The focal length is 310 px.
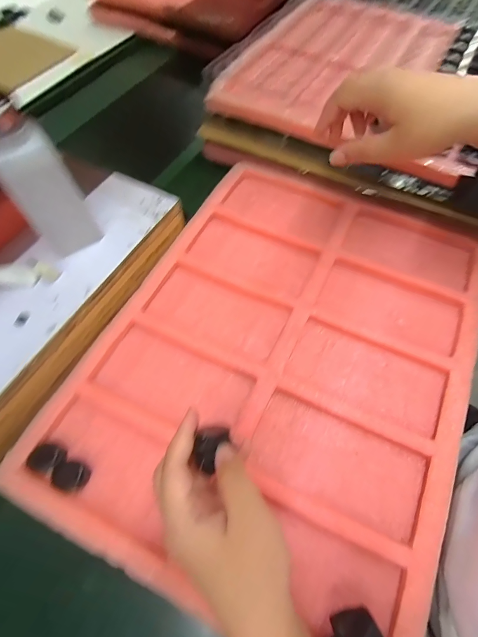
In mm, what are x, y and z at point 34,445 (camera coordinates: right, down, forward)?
(-191, 122, 295)

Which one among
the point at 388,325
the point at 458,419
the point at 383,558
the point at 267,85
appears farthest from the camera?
the point at 267,85

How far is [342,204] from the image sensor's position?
1.489 ft

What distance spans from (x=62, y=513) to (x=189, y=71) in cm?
86.6

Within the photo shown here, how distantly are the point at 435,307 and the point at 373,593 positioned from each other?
0.989 ft

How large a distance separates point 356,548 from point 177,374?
23.0 cm

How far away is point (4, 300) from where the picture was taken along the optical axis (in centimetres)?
32.5

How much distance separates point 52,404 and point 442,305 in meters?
0.446

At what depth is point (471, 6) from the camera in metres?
0.729

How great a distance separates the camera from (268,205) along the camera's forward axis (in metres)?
0.463

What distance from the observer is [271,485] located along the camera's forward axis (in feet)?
0.889

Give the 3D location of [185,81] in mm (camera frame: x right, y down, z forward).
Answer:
(-115, -517, 760)

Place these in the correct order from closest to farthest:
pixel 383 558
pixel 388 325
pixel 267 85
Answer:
pixel 383 558, pixel 388 325, pixel 267 85

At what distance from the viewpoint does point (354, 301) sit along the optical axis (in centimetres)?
37.3

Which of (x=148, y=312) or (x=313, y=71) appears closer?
(x=148, y=312)

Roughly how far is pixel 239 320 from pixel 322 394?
0.406 ft

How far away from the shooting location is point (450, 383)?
30.9cm

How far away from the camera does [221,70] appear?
49.3 centimetres

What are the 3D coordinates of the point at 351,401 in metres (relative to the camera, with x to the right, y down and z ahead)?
(0.116, 0.087, 0.310)

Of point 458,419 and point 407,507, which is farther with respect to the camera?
point 458,419

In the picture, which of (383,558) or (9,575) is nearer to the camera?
(383,558)

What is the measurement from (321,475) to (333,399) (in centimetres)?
7.4

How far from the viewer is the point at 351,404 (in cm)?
30.7
